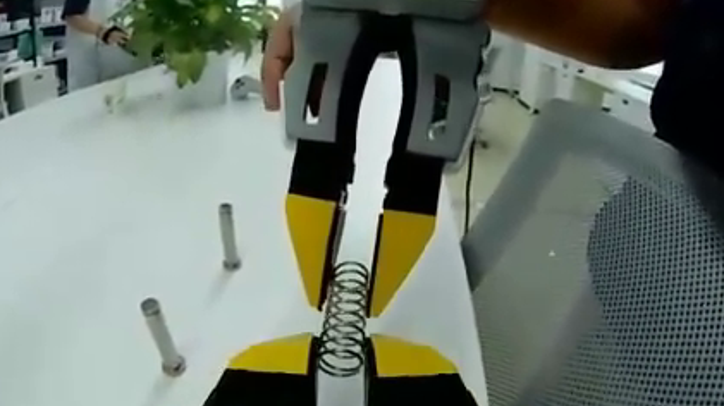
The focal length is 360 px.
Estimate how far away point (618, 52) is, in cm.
24.0
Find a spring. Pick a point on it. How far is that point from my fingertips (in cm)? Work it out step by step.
Where the fingertips would meet: at (359, 336), depth ≈ 11.6 cm
Spring: at (349, 286), depth ≈ 14.5 cm
Ahead = object depth − fingertip depth = 14.5 − 11.6 = 2.9 cm
Right of the fingertips ≈ -0.3 cm
Down from the fingertips ≈ -0.9 cm
Total distance = √(ahead² + right² + down²) = √(2.9² + (-0.3)² + (-0.9)²) = 3.1 cm
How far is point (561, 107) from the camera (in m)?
0.28
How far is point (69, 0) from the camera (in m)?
0.98
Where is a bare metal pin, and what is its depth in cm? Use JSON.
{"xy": [174, 363], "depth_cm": 18.3}
